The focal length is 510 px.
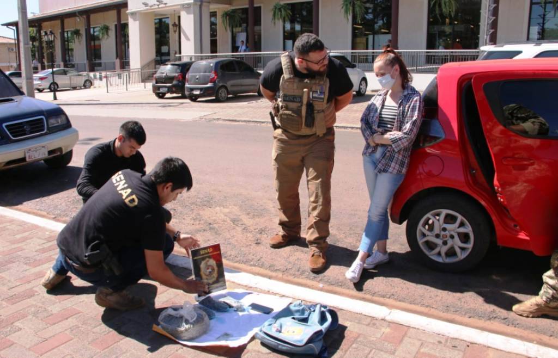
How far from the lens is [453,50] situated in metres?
19.6

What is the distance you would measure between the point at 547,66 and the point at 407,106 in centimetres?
98

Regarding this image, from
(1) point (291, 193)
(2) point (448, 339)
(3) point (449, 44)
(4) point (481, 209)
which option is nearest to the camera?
(2) point (448, 339)

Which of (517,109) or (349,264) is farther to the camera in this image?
(349,264)

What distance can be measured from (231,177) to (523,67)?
4754 millimetres

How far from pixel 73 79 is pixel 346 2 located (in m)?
17.9

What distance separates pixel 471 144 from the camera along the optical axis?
3863 millimetres

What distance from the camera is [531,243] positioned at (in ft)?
12.0

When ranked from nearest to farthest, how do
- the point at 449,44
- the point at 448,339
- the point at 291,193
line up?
the point at 448,339, the point at 291,193, the point at 449,44

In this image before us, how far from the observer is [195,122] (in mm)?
14742

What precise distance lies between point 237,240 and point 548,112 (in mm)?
2901

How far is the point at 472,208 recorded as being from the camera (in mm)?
3867

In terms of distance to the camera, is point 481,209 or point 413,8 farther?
point 413,8

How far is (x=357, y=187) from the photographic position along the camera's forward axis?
6973mm

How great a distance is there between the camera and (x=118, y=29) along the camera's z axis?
115 ft

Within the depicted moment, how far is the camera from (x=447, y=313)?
11.7ft

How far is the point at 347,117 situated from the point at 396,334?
11.7 metres

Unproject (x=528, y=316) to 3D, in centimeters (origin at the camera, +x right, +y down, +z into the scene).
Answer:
(168, 93, 347)

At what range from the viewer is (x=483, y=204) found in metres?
3.82

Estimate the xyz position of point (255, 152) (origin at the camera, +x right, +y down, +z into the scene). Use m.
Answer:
(-0.45, -0.51, 9.70)

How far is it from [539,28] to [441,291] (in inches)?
790

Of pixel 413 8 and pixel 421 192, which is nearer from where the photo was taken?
pixel 421 192

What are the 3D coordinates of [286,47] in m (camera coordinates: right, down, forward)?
(0.43, -7.22, 28.12)
